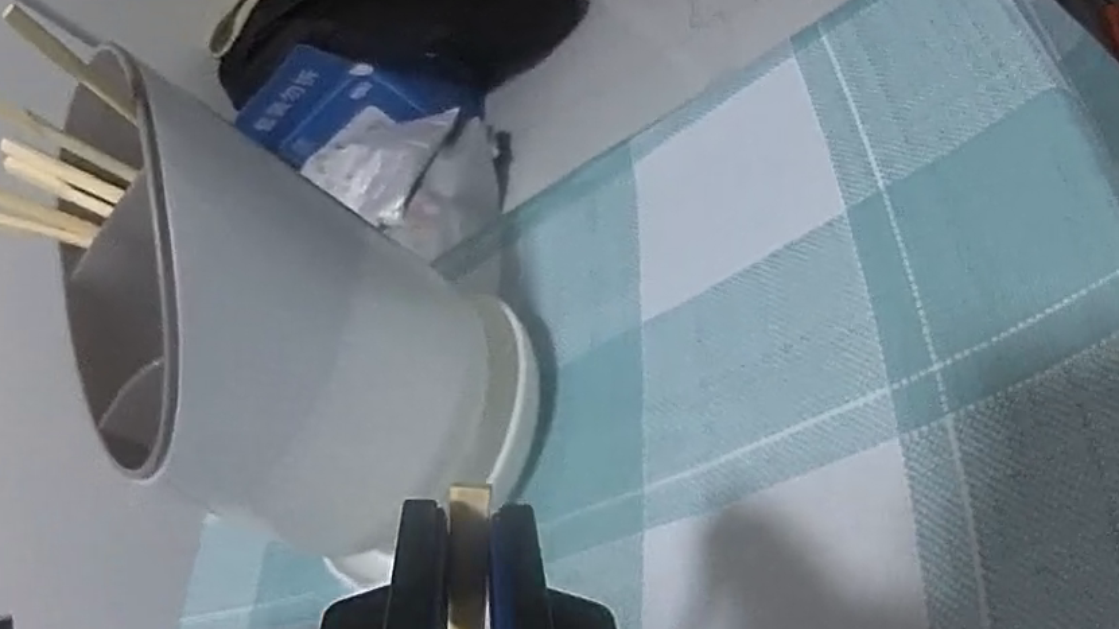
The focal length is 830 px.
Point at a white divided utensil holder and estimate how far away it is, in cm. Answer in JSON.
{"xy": [280, 367], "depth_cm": 21.6}
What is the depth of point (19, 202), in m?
0.27
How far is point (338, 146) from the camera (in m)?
1.37
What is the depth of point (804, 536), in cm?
17.3
